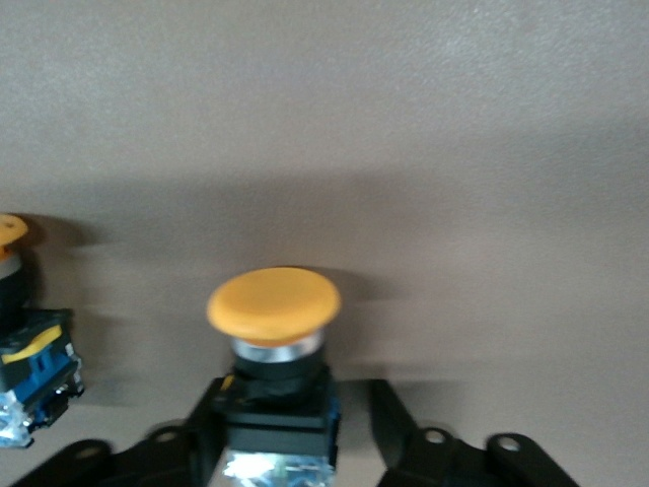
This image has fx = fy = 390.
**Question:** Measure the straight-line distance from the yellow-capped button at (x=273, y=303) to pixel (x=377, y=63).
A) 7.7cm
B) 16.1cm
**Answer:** A

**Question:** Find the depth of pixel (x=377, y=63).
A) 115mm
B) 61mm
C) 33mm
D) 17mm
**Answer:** A

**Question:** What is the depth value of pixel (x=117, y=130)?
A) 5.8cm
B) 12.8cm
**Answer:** B

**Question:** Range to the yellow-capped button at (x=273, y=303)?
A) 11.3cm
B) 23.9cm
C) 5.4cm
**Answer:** A

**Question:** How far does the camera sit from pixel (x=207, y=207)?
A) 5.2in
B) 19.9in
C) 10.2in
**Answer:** A

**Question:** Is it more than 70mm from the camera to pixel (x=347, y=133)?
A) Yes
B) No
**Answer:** A

